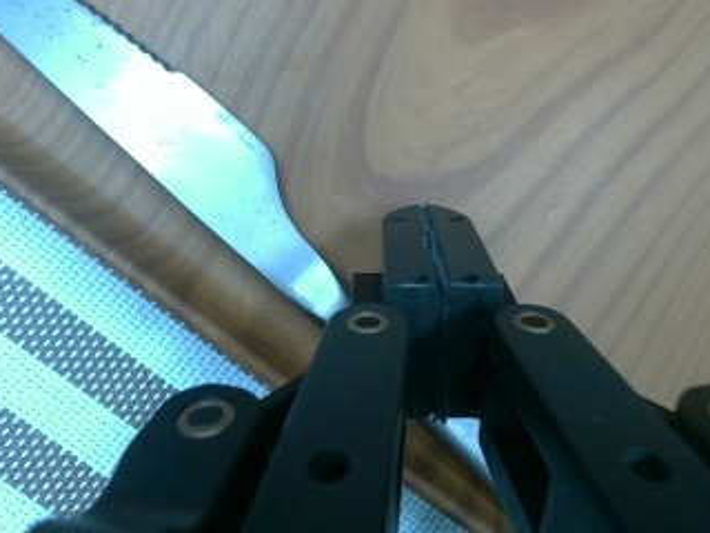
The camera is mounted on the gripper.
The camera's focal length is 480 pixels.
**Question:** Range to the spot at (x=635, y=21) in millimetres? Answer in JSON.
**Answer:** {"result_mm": 119}

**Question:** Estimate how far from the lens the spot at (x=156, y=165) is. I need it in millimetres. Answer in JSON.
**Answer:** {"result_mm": 104}

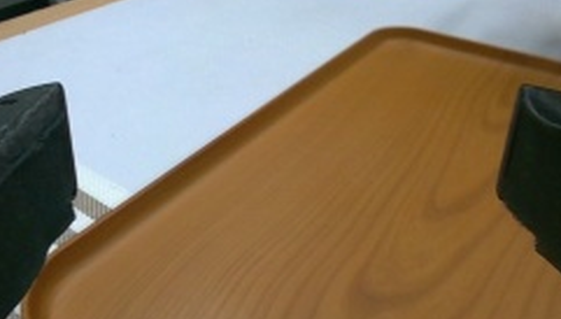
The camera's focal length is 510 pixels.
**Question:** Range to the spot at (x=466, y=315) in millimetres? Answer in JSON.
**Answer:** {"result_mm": 217}

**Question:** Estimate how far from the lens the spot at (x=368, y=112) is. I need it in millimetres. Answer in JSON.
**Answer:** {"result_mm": 348}

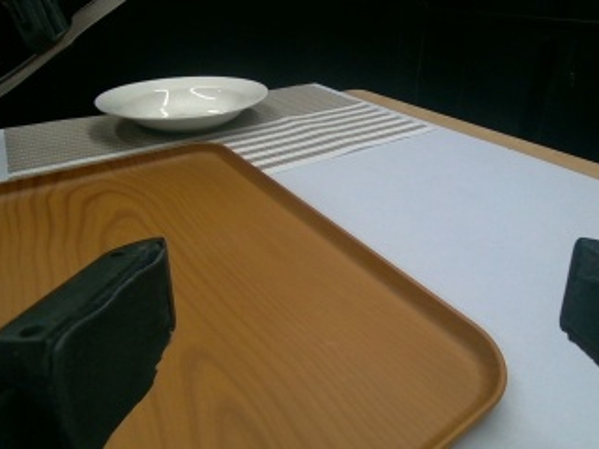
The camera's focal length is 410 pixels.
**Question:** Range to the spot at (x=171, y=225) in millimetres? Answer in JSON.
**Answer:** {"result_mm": 321}

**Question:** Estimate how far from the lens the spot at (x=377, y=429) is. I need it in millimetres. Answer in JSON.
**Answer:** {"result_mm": 173}

